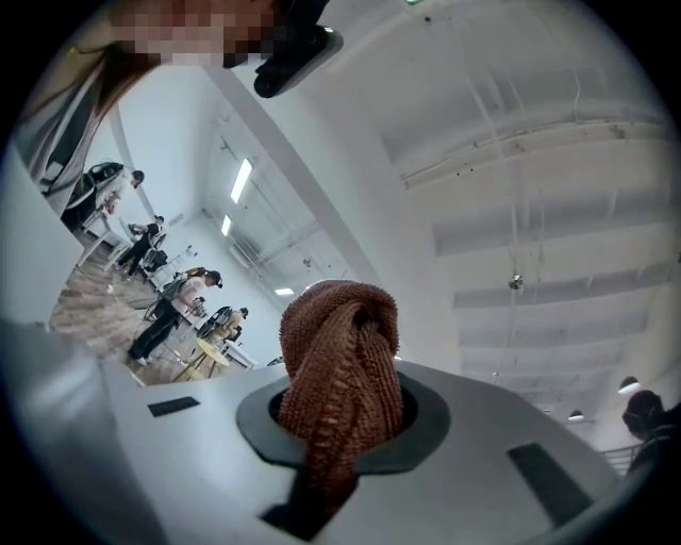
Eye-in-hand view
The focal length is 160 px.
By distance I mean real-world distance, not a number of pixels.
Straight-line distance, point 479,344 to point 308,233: 5.30 meters.
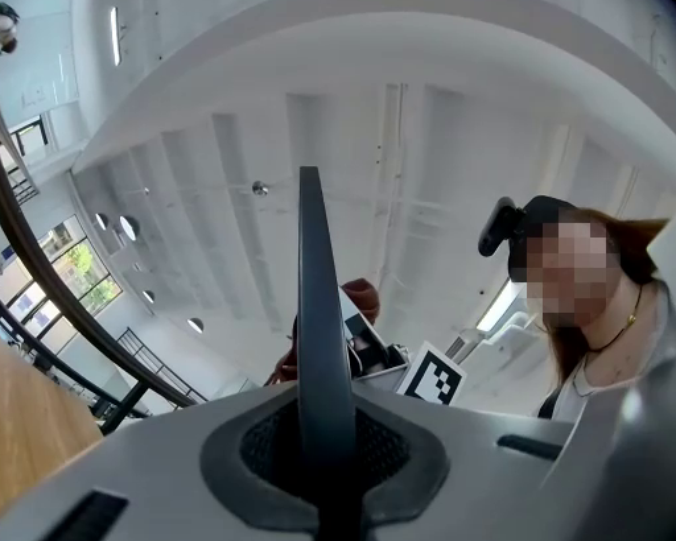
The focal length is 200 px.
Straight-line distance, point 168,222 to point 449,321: 6.67 meters.
